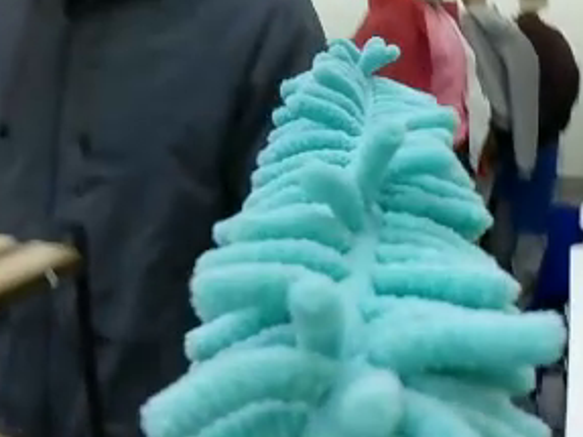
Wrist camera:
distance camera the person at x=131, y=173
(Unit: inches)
27.6 inches
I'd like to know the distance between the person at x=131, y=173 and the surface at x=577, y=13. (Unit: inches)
227.2 inches
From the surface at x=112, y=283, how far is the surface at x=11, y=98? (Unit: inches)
9.1 inches
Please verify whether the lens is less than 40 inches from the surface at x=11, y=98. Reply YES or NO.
YES
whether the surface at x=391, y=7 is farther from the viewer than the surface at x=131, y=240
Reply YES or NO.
YES
